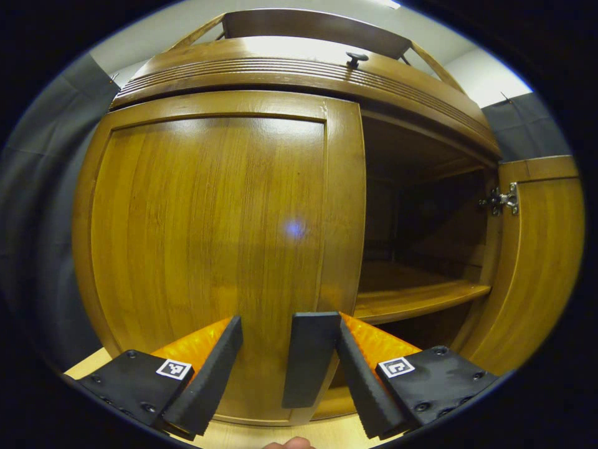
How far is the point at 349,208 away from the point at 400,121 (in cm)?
12.8

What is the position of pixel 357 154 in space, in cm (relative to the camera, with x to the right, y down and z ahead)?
(4.8, -6.4, 14.8)

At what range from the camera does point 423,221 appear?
392 millimetres

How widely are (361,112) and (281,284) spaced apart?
0.189m

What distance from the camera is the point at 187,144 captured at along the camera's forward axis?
12.7 cm

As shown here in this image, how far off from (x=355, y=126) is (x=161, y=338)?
28.3cm

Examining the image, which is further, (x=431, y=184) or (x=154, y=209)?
(x=431, y=184)

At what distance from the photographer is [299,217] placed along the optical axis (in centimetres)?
14.3

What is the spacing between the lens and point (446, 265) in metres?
0.299

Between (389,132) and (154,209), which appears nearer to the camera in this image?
(154,209)

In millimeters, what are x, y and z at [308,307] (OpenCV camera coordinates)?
(8, 75, 146)

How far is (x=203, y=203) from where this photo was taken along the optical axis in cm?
13.1

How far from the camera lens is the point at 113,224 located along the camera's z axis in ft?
0.379

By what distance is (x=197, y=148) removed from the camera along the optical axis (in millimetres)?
128

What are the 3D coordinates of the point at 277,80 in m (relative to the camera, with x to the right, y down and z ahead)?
(-0.016, -0.150, 0.137)

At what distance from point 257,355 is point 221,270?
0.323 ft

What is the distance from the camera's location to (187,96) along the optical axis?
0.124 meters

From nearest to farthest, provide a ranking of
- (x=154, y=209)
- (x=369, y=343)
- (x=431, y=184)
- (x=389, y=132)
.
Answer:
(x=369, y=343) → (x=154, y=209) → (x=389, y=132) → (x=431, y=184)

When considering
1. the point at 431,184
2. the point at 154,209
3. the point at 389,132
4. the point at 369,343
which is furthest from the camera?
the point at 431,184

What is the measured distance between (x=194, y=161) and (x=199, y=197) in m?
0.033

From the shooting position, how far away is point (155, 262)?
0.125 metres

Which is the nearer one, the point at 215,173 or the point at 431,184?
the point at 215,173

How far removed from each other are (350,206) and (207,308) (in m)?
0.145
